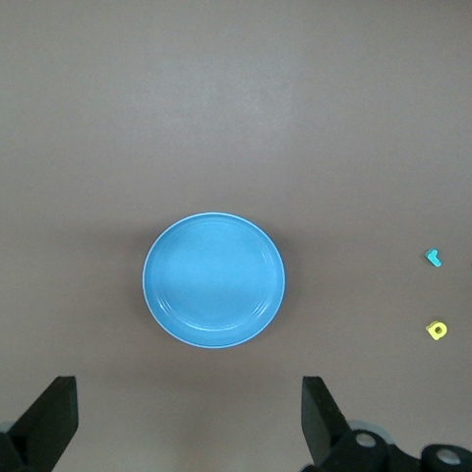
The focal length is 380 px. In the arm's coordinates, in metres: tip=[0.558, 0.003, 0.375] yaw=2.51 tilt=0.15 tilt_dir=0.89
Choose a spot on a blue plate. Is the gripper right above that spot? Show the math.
Blue plate: pixel (213, 280)
Spot straight below the gripper: (208, 221)
Error right in the image ≈ 0.005 m
Error up in the image ≈ -0.087 m
Image right, in the arm's axes = (cos(yaw), sin(yaw)) = (cos(2.51), sin(2.51)) = (-0.807, 0.590)
Image up, in the arm's axes = (-sin(yaw), cos(yaw)) = (-0.590, -0.807)
Move = error right · image right + error up · image up = 0.005 · (-0.807, 0.590) + (-0.087) · (-0.590, -0.807) = (0.047, 0.073) m
New position = tip + move = (0.558, 0.003) + (0.047, 0.073) = (0.605, 0.076) m
Length of the move = √(0.047² + 0.073²) = 0.087 m
Lined up (within 0.02 m)? 0.087 ≥ 0.02, so no
